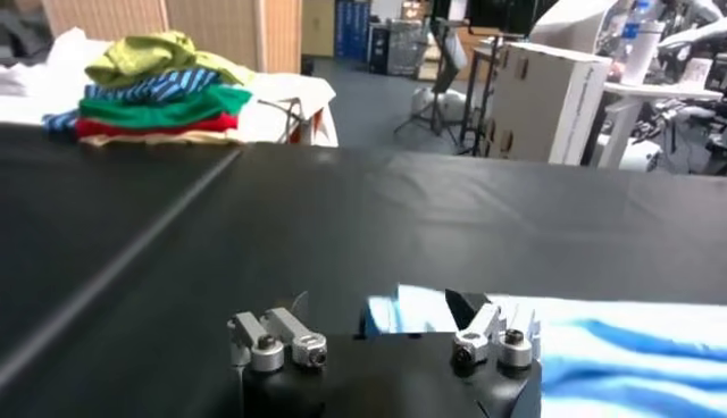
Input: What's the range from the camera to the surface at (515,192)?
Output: 0.462 metres.
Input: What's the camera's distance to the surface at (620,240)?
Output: 0.380 metres.
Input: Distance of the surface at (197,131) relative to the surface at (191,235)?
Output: 0.270 metres.
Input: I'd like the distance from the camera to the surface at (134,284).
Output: 0.287 metres.
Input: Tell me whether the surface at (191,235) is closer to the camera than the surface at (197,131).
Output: Yes.
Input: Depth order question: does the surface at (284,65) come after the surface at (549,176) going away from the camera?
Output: Yes.
